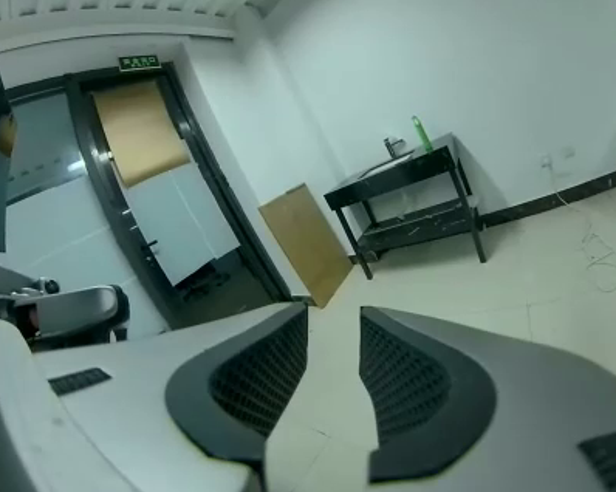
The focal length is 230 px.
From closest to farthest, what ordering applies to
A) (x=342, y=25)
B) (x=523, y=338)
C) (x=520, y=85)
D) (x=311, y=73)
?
(x=523, y=338) < (x=520, y=85) < (x=342, y=25) < (x=311, y=73)

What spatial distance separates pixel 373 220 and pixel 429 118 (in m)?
1.059

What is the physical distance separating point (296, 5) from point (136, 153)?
6.192 feet

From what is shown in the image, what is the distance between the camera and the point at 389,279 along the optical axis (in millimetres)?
1859

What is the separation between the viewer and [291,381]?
110mm

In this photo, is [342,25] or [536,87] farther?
[342,25]

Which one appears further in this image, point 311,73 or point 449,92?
point 311,73

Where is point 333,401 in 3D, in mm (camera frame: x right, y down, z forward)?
(115, 819, 1158)

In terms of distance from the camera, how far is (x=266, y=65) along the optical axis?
1.737 meters

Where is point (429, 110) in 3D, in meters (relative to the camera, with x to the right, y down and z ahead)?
(0.901, -0.979, 1.384)

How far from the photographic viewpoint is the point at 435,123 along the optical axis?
1409 mm

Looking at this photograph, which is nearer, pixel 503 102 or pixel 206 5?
pixel 503 102

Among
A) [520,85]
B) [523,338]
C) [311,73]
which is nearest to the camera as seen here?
[523,338]

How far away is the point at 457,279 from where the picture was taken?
54.48 inches

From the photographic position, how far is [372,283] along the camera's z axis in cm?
194.0

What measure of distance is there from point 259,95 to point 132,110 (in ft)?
3.817

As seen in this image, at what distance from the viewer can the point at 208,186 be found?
191.2cm

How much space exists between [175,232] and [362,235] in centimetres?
153.0

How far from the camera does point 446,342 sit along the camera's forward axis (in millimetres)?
71

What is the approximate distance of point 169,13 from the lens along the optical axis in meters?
1.227

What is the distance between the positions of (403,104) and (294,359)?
1.910 metres

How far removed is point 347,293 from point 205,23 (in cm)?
281.6

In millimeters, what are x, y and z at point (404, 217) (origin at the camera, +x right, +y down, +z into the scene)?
(798, -218, 1817)
